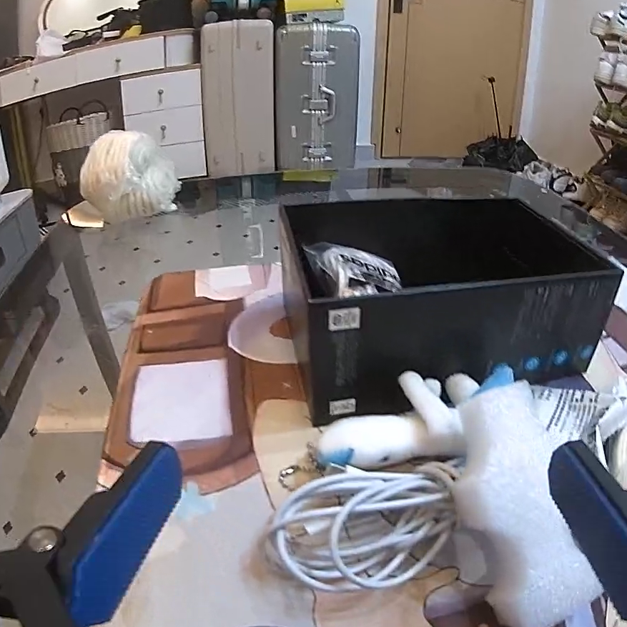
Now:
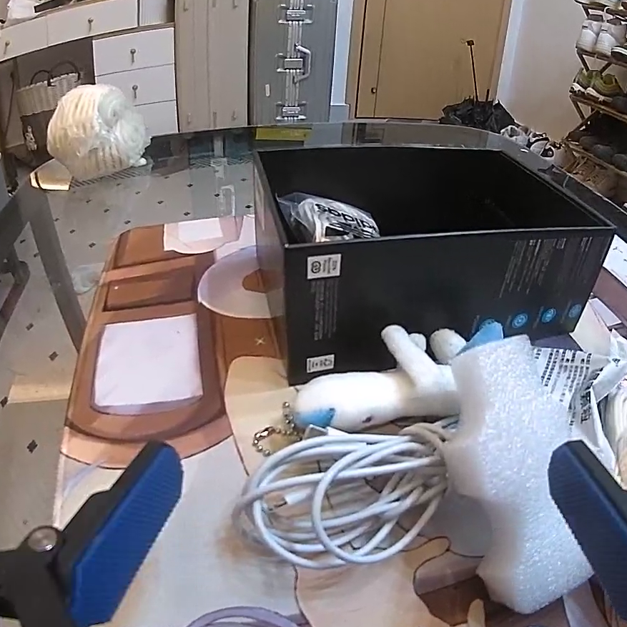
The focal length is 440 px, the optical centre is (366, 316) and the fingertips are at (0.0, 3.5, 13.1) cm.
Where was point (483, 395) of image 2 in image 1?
[487, 436]
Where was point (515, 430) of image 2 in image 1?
[516, 467]
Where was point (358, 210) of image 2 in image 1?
[381, 259]
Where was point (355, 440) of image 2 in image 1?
[372, 477]
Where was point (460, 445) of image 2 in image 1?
[467, 482]
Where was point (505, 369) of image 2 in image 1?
[506, 412]
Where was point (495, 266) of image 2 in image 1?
[507, 314]
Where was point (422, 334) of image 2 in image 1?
[437, 379]
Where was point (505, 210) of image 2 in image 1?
[521, 258]
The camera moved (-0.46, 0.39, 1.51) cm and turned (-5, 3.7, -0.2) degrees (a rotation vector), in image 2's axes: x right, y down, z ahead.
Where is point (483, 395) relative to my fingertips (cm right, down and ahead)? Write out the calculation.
Match in image 1: (487, 436)
Lens distortion: too large to triangulate
Depth by eye ≈ 13.3 cm
Right of the camera ≈ 3.7 cm
Down from the camera ≈ 2.5 cm
From the fingertips = (right, down, depth) − fingertips = (3.7, 2.5, 13.3) − (0.0, 3.5, 13.1) = (3.7, -1.0, 0.2) cm
Would the fingertips close on that exact spot? maybe
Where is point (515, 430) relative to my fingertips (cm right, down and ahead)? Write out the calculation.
Match in image 1: (516, 467)
Lens distortion: too large to triangulate
Depth by eye ≈ 12.7 cm
Right of the camera ≈ 4.6 cm
Down from the camera ≈ 3.5 cm
From the fingertips = (right, down, depth) − fingertips = (4.6, 3.5, 12.7) − (0.0, 3.5, 13.1) = (4.6, 0.0, -0.4) cm
Would the fingertips close on that exact spot? maybe
